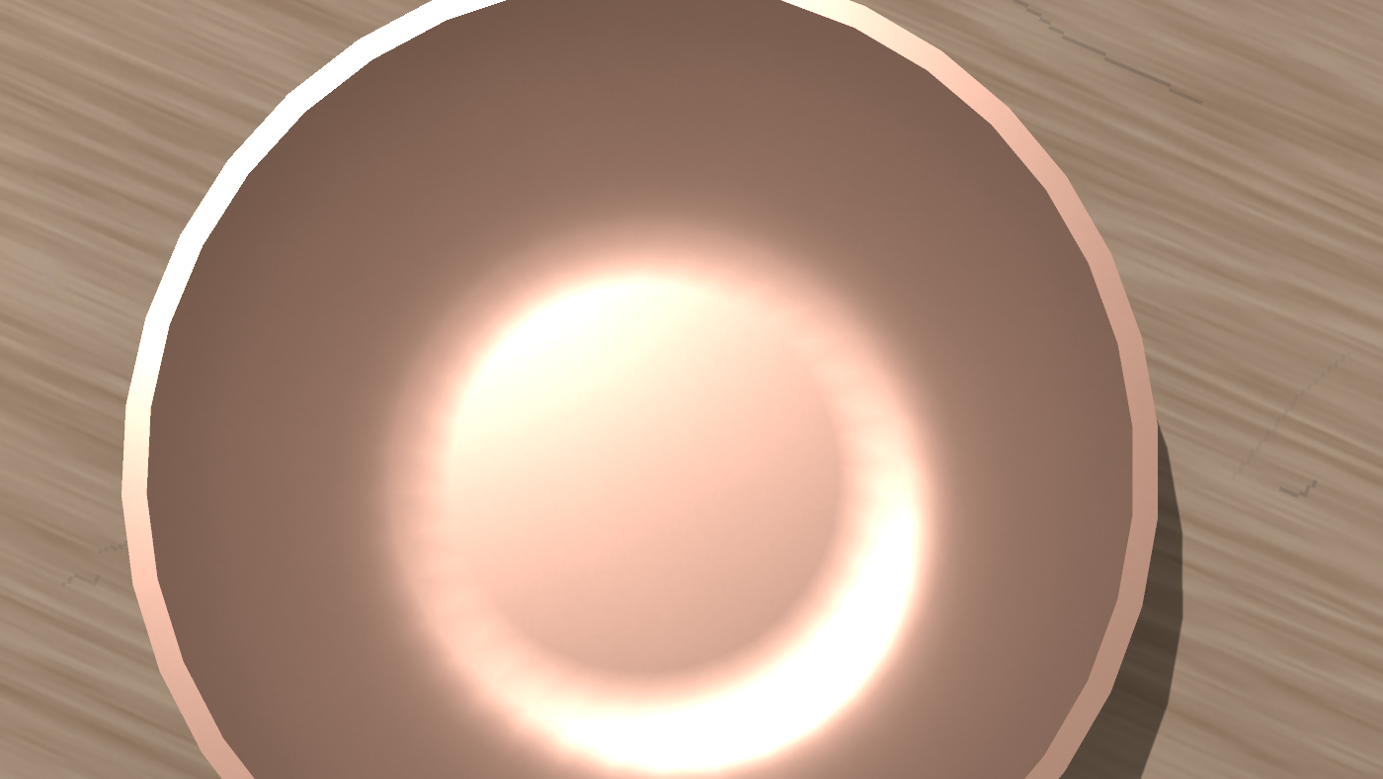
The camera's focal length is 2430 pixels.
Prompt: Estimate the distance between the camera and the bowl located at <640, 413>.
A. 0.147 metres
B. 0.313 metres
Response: B.

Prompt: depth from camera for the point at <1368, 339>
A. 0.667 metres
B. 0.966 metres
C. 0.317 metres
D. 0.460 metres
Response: C.

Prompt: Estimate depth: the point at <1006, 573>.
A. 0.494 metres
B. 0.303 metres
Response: B.

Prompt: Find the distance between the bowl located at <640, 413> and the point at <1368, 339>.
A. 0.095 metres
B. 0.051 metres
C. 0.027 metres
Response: A.

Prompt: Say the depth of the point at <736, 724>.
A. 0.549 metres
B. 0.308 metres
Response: B.

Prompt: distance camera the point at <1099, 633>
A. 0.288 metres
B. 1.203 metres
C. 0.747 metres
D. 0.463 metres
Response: A.

